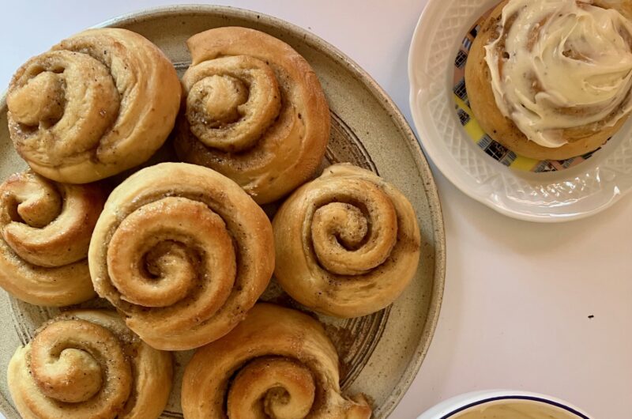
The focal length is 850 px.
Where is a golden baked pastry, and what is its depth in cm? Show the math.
Pixel: (182, 254)
Endpoints: (148, 167), (213, 340)
Size in pixels = √((213 - 148)² + (340 - 167)²) = 185 px
True size ≈ 8.6 cm
Distance from the camera = focal length · true size / size in pixels = 850 · 8.6 / 185 = 39.5 cm
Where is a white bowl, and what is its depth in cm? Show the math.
Pixel: (505, 401)
Endpoints: (419, 417), (589, 417)
Size in pixels = 589 - 419 = 170 px
True size ≈ 8.7 cm
Distance from the camera = focal length · true size / size in pixels = 850 · 8.7 / 170 = 43.5 cm
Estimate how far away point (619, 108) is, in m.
0.472
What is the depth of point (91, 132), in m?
0.415
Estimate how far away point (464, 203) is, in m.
0.505
